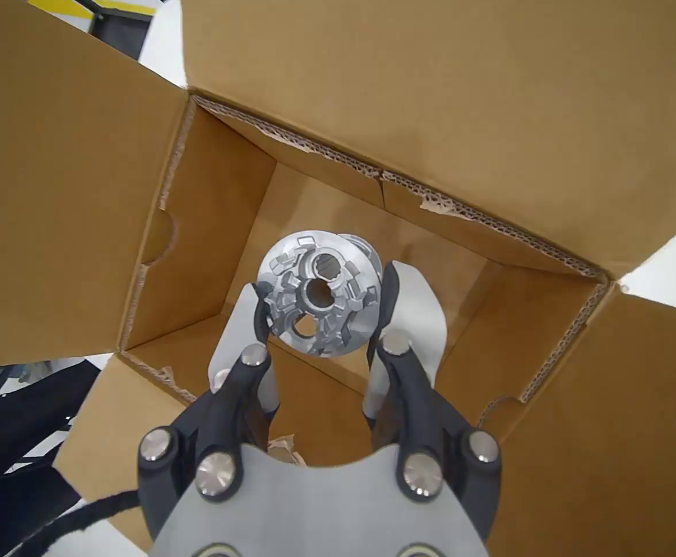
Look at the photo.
| camera distance difference the spot at pixel (354, 184) vs the spot at pixel (492, 7) (mm) | 138 |
| the cast metal wheel at (318, 313) z-depth (mm) | 115 |
| the spot at pixel (77, 127) distance from the spot at pixel (416, 170) (mm) | 207 |
| measured depth of the spot at pixel (416, 170) (mm) | 164 |
| the spot at pixel (77, 127) depth from viewpoint (mm) | 153 |
| the spot at pixel (370, 293) observed depth (mm) | 112 |
